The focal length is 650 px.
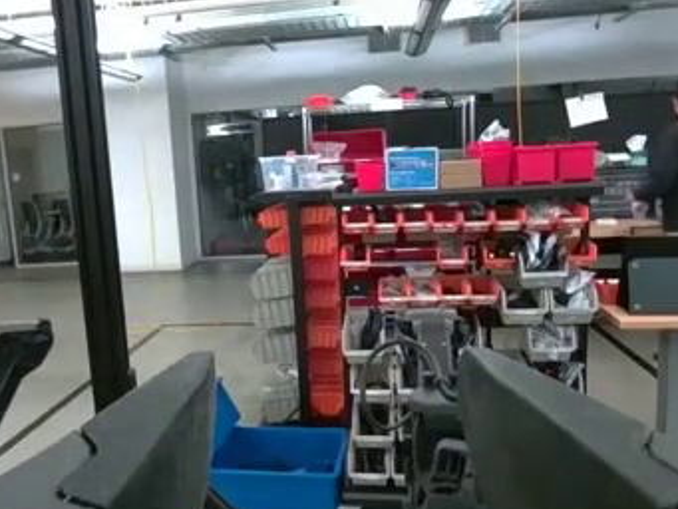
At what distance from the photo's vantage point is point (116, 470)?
6.1 cm

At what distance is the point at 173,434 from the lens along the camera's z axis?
0.242ft

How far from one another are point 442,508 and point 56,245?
5.873 m

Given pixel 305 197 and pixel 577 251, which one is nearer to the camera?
pixel 577 251

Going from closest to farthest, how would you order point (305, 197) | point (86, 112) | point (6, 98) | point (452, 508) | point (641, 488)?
1. point (641, 488)
2. point (452, 508)
3. point (86, 112)
4. point (305, 197)
5. point (6, 98)

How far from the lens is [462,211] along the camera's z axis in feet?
7.767

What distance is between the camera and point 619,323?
2293mm

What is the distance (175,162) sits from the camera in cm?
577.5

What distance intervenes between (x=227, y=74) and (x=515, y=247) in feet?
13.145

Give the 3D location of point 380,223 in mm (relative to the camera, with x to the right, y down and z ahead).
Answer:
(147, -113, 2410)

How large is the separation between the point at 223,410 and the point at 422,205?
1.233 meters

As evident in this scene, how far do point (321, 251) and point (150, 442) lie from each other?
2.751 meters

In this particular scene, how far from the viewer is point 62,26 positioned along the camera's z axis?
0.631 m

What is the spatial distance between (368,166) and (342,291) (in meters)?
0.564

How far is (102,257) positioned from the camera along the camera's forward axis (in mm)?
670

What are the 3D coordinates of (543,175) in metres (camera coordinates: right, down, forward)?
(0.704, -0.272, 2.318)

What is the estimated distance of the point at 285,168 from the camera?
294.8cm

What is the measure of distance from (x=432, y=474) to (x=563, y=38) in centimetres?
545.7

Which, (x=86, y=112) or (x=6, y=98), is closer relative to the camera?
(x=86, y=112)

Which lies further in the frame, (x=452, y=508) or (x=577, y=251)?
(x=577, y=251)

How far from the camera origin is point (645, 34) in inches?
208.92

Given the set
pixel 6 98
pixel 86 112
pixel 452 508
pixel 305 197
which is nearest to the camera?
pixel 452 508

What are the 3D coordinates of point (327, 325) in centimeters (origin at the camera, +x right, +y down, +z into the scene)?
(-6.1, 31.4, 285.3)
